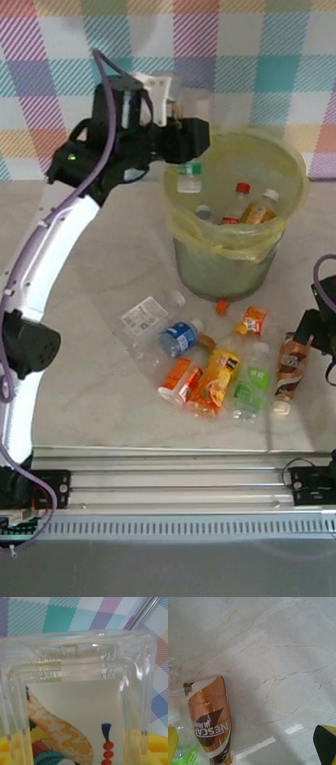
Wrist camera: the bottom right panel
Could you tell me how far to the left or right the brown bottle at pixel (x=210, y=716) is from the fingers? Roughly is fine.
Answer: Left: 4 centimetres
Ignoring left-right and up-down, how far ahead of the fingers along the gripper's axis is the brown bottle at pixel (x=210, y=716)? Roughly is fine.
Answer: 7 centimetres
